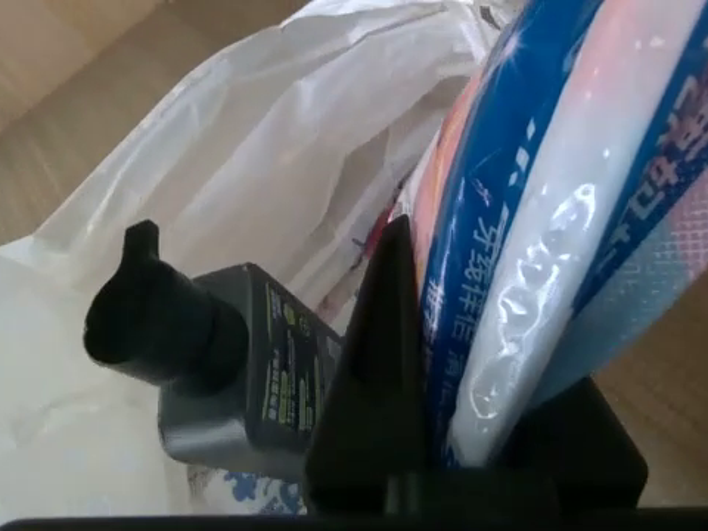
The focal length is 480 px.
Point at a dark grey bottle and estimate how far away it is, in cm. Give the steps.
Location: (214, 337)
Edges: (170, 453), (248, 264)
Size in pixels = √((248 - 170)² + (453 - 264)²) = 204 px
Physical size ≈ 6.5 cm
Distance = focal length × physical size / size in pixels = 480 × 6.5 / 204 = 15.3 cm
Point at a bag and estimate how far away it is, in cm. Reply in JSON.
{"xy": [264, 162], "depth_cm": 26.9}
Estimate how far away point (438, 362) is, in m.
0.079
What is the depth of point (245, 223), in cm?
27.7
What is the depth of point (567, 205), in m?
0.055
